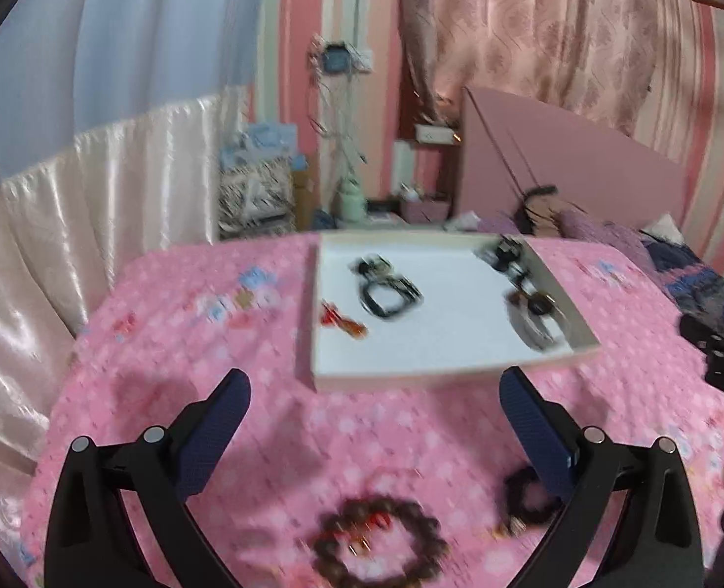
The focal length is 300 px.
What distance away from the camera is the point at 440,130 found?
101.6cm

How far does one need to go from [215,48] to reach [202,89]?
3.59 inches

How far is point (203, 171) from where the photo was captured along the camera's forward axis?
520mm

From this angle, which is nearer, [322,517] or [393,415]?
[322,517]

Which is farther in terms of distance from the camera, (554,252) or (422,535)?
(554,252)

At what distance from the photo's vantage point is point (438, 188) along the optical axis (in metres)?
1.206

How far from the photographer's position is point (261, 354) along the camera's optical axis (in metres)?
0.302

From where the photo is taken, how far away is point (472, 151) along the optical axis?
0.993 meters

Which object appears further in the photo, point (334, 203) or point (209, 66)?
point (334, 203)

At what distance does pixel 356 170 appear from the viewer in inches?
44.59

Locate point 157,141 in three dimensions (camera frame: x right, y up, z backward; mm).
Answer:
(-381, 276, -417)

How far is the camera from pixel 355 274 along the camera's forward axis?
411 millimetres

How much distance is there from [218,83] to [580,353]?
2.441 ft

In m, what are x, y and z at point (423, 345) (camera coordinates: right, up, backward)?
(0.066, -0.056, -0.324)

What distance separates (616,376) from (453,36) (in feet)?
3.782

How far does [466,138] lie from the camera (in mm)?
968

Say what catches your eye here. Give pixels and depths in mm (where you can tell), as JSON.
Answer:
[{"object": "brown bead bracelet", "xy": [380, 546]}, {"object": "pink blanket", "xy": [186, 347], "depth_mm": 289}, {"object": "white tray", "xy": [451, 367]}]

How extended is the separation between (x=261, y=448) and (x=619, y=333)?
0.478 metres
